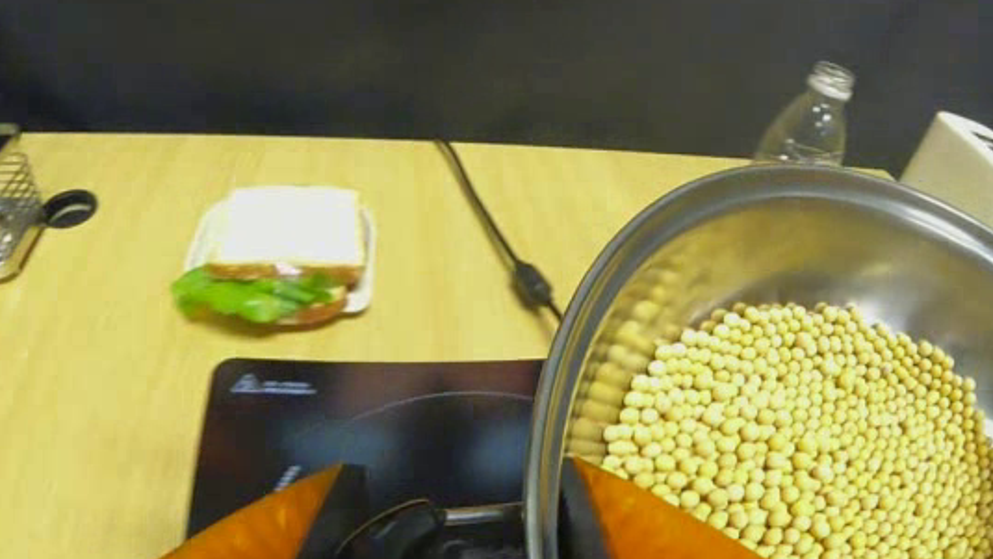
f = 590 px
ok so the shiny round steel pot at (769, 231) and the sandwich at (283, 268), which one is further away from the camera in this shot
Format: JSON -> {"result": "sandwich"}
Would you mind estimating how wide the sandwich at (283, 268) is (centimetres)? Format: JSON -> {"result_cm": 10.2}
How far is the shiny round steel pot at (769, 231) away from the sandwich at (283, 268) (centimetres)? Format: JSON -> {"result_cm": 27.1}
